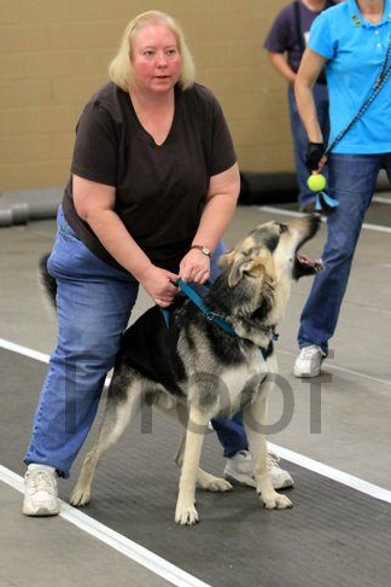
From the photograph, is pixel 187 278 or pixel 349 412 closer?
pixel 187 278

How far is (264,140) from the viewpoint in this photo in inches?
829

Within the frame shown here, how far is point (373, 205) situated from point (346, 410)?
970 centimetres

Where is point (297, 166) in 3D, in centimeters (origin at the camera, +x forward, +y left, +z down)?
(1924, -87, -108)

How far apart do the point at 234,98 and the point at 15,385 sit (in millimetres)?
9899

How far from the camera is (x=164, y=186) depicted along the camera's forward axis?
7979 mm

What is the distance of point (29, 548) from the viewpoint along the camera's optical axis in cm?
781

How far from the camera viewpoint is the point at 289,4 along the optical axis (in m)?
20.3

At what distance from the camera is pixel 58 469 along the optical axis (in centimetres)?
839

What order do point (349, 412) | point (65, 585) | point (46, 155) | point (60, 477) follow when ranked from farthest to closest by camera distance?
point (46, 155), point (349, 412), point (60, 477), point (65, 585)

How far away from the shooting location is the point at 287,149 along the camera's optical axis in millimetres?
21301

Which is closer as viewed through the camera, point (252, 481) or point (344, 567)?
point (344, 567)

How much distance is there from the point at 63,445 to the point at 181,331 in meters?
0.68

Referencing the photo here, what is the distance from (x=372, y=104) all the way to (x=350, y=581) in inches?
165

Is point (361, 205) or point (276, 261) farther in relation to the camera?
point (361, 205)

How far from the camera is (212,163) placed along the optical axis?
27.1ft

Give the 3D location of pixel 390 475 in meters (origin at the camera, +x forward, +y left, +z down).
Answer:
(8.93, -0.77, 0.72)

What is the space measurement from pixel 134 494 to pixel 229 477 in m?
0.43

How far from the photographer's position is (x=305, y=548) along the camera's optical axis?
7708mm

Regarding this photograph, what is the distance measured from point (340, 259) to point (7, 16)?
8753mm

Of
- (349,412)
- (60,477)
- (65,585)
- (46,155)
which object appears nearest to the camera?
(65,585)

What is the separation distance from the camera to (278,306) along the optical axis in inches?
314

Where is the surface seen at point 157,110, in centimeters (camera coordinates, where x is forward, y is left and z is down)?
(804, 14, -65)
